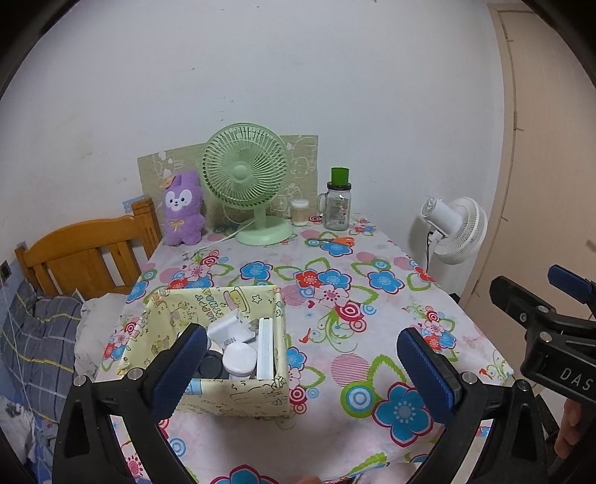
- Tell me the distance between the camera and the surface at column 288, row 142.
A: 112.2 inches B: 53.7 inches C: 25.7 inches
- C
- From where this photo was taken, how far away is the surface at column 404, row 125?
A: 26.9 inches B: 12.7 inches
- A
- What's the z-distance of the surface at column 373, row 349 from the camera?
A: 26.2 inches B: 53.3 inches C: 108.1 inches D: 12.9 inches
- D
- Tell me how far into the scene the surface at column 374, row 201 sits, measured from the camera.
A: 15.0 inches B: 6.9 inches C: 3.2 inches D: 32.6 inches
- D
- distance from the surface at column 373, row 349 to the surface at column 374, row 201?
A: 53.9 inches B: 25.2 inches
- B
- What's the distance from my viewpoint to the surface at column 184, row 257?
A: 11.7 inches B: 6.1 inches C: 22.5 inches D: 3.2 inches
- C
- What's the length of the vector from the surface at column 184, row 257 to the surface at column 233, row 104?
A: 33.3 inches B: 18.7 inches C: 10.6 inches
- B
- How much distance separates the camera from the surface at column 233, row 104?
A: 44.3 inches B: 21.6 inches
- B
